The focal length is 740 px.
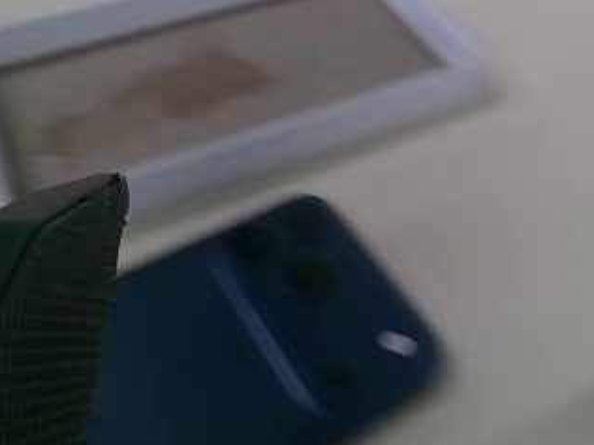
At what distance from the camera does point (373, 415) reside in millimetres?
190

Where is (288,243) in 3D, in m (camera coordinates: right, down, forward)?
(-0.002, 0.006, 0.217)

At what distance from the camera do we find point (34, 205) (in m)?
0.085

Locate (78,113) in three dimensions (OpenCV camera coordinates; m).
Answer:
(-0.077, -0.038, 0.259)

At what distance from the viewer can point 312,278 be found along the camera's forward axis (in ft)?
0.691

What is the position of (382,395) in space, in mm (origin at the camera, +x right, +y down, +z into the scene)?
(22, 44, 193)

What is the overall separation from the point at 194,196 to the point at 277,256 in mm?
39

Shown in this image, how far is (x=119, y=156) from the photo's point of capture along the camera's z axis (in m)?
0.246

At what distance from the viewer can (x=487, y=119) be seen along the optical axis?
251 mm

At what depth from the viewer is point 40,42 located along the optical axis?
28.2 centimetres

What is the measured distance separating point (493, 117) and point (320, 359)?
109mm

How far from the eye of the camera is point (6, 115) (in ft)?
0.850

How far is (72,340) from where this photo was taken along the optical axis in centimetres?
8.2

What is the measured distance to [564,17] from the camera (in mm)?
287

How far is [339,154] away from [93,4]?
0.418 feet

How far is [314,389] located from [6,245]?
0.430 ft

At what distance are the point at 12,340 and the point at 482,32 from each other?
24.9 centimetres
